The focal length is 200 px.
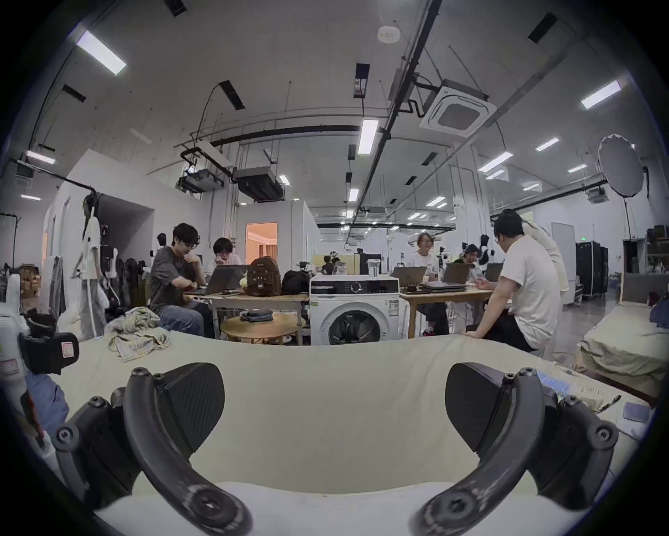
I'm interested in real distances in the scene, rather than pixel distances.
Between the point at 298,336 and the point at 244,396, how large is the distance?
3.459ft

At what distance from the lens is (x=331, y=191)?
768.8 cm

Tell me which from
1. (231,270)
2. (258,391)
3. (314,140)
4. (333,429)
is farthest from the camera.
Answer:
(314,140)

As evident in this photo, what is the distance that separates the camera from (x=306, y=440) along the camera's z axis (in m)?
0.298

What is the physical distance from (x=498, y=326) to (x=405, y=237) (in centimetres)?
739.2

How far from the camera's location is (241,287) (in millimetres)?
1516

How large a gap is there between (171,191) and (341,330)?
5575mm

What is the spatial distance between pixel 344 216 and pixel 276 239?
320.3cm

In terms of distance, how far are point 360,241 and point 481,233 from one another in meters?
4.555

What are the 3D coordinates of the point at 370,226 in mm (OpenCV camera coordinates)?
(1464, -1690, 7820)

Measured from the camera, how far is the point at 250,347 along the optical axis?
0.797m

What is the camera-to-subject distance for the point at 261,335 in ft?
4.411

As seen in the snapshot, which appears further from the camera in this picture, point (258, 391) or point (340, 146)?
point (340, 146)

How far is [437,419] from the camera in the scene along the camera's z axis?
0.319 m

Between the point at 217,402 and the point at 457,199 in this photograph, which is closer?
the point at 217,402

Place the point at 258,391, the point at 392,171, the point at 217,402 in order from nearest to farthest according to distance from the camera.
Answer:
the point at 217,402 → the point at 258,391 → the point at 392,171

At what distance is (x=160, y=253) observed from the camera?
3.795ft

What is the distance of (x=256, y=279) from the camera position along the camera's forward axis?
125.0 centimetres

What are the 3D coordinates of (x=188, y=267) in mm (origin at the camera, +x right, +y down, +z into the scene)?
(-1159, -5, 1299)

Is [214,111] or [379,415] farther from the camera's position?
[214,111]

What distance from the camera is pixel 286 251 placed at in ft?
19.996

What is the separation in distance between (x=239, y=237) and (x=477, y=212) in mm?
7752

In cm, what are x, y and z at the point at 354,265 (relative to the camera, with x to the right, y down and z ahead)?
(79.1, -11.9, 761.1)
